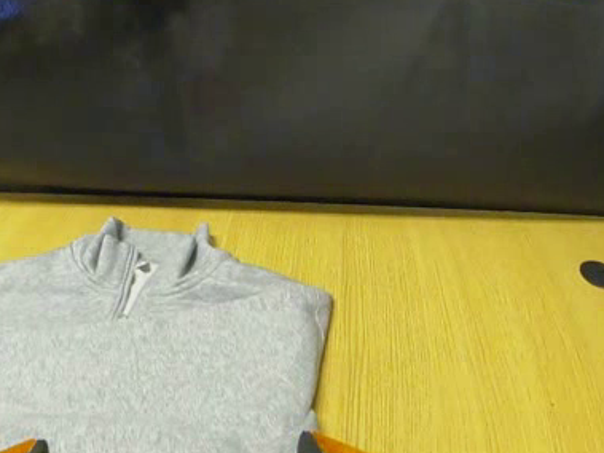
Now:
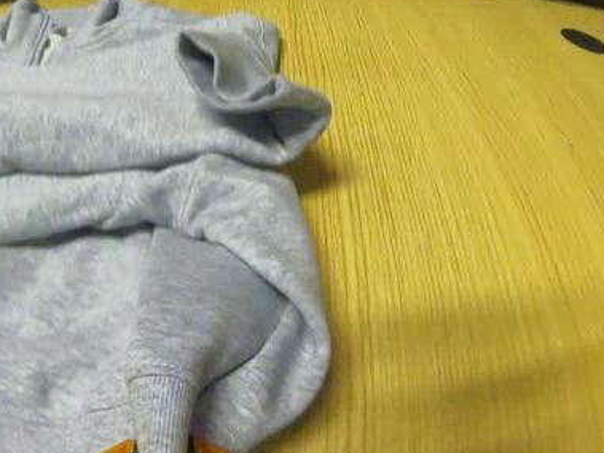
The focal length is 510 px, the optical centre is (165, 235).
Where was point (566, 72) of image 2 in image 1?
[572, 315]
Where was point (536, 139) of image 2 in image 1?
[524, 401]
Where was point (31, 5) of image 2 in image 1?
[118, 229]
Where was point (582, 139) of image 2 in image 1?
[565, 394]
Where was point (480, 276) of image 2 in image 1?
out of view
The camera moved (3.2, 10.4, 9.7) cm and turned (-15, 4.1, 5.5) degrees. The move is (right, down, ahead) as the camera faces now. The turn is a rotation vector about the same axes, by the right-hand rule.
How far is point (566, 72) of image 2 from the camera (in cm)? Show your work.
In image 1: (572, 315)
Lens distortion: too large to triangulate
Estimated depth ≈ 31.1 cm
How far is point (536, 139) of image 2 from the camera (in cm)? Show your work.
In image 1: (524, 401)
Lens distortion: too large to triangulate
Estimated depth ≈ 25.9 cm
